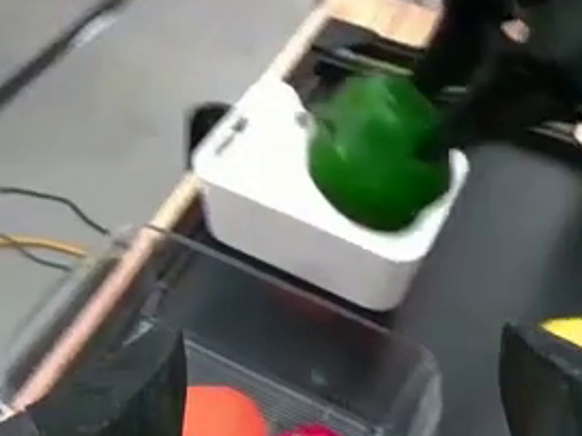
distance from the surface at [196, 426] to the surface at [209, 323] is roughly 5.4 in
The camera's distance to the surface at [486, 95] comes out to 13.0 in.
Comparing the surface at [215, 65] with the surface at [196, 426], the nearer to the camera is the surface at [196, 426].
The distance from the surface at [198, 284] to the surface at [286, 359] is 3.9 in.
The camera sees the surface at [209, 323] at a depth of 21.7 in.
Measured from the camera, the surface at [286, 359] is 21.1 in away.
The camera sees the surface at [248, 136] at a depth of 24.1 in.
